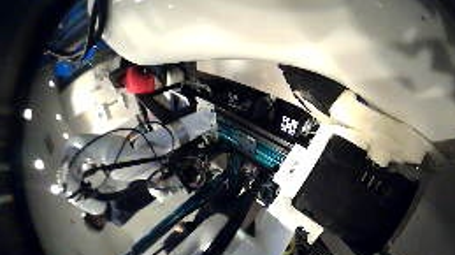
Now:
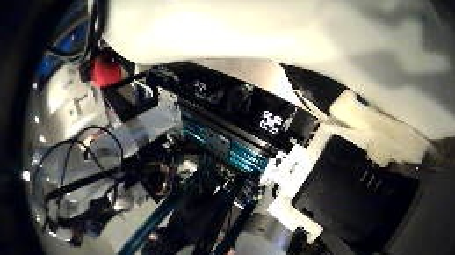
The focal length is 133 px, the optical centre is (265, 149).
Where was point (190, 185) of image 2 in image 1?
[219, 181]
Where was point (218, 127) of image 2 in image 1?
[248, 130]
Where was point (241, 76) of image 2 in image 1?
[265, 89]
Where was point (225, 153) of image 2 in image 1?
[252, 152]
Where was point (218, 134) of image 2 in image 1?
[247, 136]
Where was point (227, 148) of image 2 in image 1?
[254, 147]
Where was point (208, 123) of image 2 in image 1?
[239, 127]
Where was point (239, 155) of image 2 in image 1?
[264, 153]
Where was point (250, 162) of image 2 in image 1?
[273, 159]
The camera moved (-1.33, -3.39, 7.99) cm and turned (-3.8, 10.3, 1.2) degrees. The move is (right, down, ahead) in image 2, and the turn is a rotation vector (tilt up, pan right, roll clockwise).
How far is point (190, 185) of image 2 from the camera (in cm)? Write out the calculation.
In image 1: (219, 181)
Lens distortion: too large to triangulate
Depth ≈ 57.8 cm
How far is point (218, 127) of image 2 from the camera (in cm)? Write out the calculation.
In image 1: (248, 130)
Lens distortion: small
With the camera's turn undone = (248, 130) rotated by (3.8, -10.3, -1.2) degrees = (222, 121)
Parallax in y = 121 - 127 = -6 px, too small to triangulate
Depth ≈ 34.1 cm
